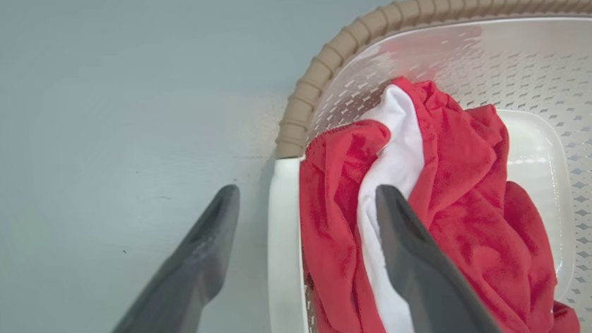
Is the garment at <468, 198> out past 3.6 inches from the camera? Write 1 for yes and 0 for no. 1
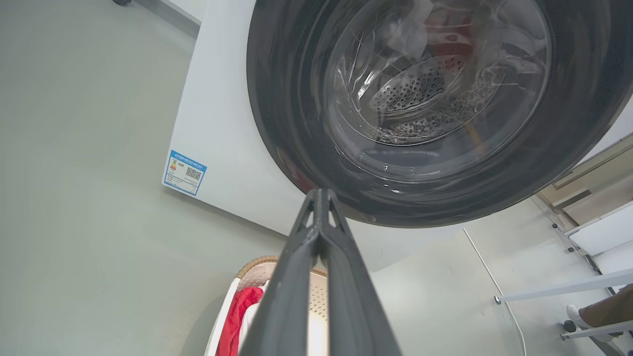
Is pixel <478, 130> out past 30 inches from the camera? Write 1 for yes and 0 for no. 0
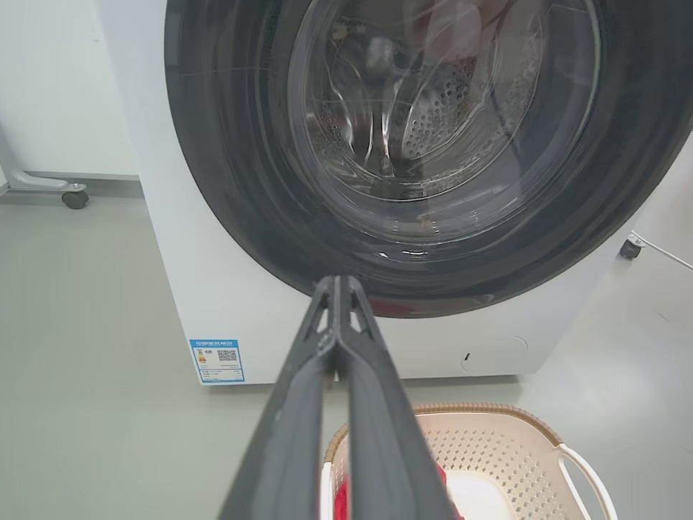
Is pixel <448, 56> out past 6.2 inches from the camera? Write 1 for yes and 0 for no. 1
